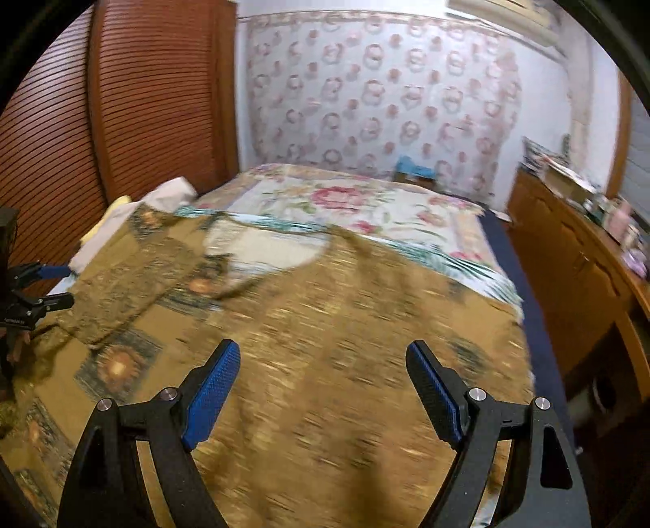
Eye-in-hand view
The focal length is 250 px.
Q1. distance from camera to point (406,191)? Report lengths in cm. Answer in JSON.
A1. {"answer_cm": 125.2}

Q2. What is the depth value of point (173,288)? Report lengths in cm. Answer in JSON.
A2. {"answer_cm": 26.9}

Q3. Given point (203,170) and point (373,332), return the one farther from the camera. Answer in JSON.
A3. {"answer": "point (203,170)"}

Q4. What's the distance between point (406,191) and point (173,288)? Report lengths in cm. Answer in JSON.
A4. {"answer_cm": 124.7}

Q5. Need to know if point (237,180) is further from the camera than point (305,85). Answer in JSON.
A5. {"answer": false}

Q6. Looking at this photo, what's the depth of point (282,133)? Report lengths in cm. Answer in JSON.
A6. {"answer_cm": 192.5}

